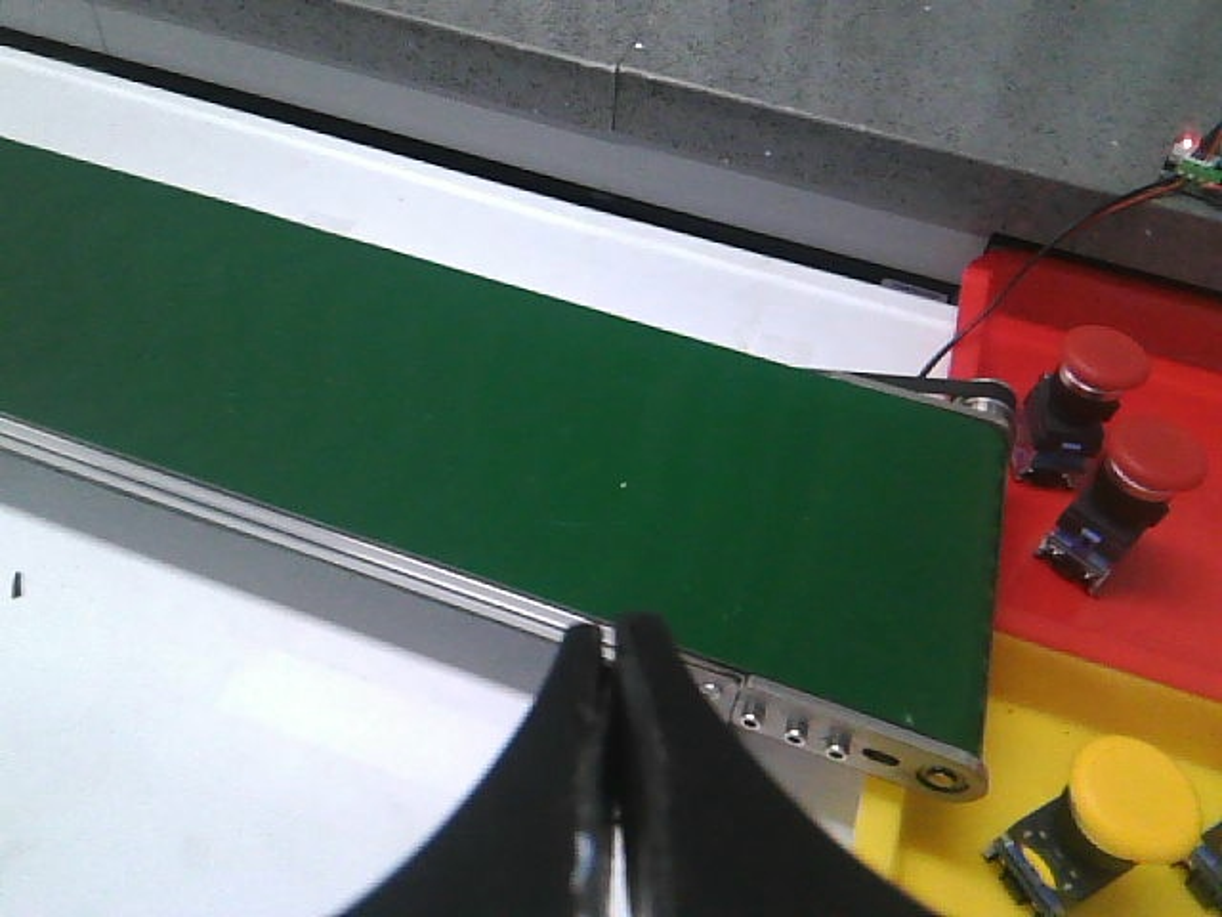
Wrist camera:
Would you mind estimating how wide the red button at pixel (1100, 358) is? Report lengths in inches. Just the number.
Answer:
1.4
